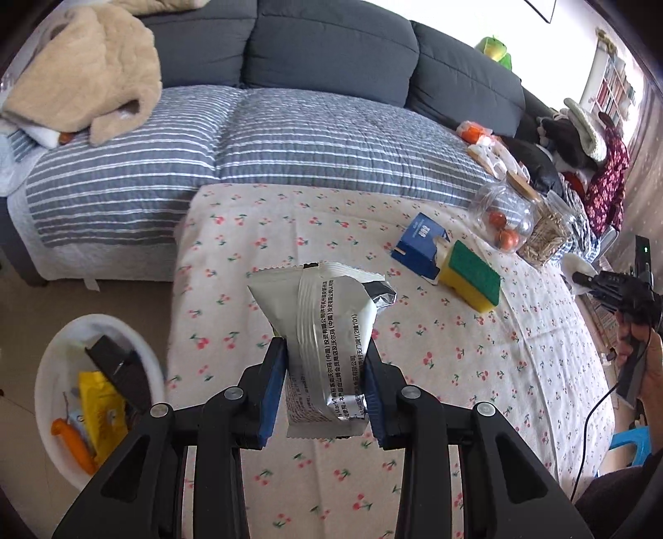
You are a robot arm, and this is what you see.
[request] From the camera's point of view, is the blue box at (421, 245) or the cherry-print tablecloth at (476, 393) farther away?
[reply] The blue box
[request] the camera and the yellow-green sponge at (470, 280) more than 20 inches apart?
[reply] No
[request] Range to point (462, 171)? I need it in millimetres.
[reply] 435 millimetres
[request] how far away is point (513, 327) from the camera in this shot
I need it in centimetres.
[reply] 27.9 centimetres
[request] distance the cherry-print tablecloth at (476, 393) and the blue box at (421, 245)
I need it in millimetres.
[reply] 191 millimetres
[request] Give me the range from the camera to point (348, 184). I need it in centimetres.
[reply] 38.7 centimetres
